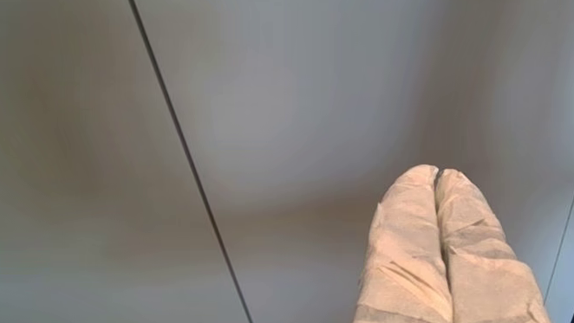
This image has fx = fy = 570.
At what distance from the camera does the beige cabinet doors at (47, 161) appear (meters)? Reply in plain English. Looking through the camera, the beige cabinet doors at (47, 161) is about 0.556 m away.
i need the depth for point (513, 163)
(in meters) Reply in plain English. From where the picture was taken, point (513, 163) is about 0.642 m away.
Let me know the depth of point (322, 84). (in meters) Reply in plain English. Point (322, 84) appears at a camera distance of 0.541 m.
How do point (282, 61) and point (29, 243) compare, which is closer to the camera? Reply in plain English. The nearer to the camera, of point (282, 61) and point (29, 243), is point (282, 61).
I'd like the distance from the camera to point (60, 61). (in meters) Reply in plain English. The camera sees point (60, 61) at a depth of 0.495 m.
